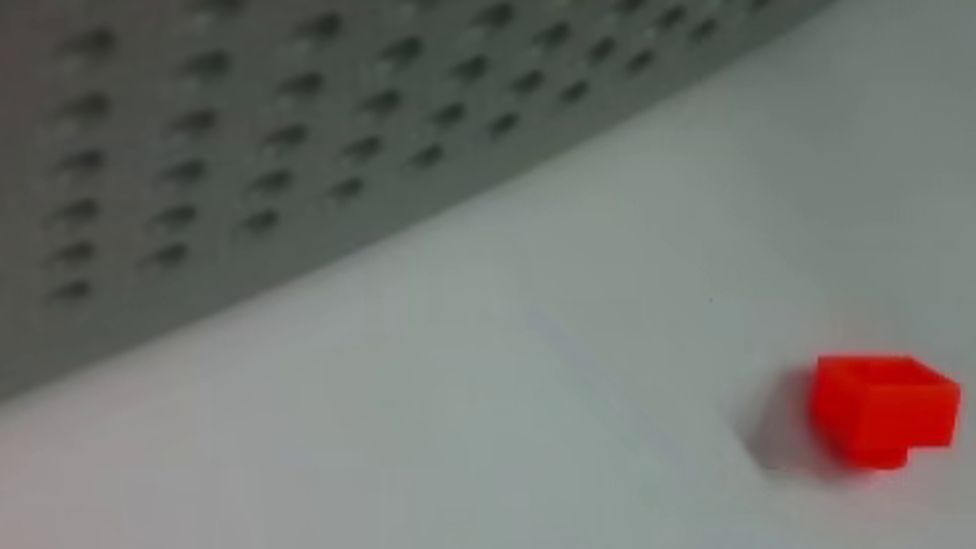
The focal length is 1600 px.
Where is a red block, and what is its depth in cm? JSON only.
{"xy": [874, 405], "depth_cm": 22.2}
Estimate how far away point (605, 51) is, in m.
0.185
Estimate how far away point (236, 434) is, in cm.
20.2
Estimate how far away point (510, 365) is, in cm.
21.8
